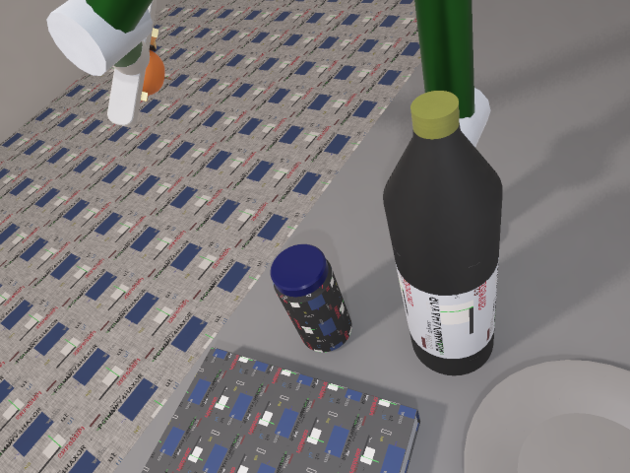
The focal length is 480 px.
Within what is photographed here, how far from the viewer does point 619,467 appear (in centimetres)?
41.6

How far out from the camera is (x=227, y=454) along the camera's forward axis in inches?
18.77

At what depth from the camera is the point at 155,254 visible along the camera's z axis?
2.11 meters

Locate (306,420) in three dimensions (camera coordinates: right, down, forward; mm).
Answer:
(-8, 184, 479)

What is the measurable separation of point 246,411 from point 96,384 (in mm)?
1474

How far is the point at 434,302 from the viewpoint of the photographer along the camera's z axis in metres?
0.41

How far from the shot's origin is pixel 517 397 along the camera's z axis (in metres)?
0.46

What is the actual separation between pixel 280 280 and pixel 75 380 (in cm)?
162.9

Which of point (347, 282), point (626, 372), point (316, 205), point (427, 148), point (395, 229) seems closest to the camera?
point (427, 148)

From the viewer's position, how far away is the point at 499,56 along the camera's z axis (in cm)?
85.2

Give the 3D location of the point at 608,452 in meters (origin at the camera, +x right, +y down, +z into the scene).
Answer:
(0.261, 0.192, 0.424)

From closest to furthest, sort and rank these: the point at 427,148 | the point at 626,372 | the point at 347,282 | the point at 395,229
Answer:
the point at 427,148
the point at 395,229
the point at 626,372
the point at 347,282

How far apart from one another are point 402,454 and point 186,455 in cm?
21.7

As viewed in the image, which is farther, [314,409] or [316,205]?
[316,205]

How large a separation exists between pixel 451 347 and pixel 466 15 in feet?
0.96

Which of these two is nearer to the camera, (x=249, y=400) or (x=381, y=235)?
(x=249, y=400)

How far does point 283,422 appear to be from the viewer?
1.588ft

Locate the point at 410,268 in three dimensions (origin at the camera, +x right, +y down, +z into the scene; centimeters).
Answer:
(7.8, 2.6, 38.7)

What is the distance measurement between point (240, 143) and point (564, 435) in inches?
88.27

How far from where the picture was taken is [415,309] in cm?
43.6

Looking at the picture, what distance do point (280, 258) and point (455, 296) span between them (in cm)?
18.4

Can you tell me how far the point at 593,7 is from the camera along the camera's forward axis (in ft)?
2.88

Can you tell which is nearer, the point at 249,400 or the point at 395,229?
the point at 395,229
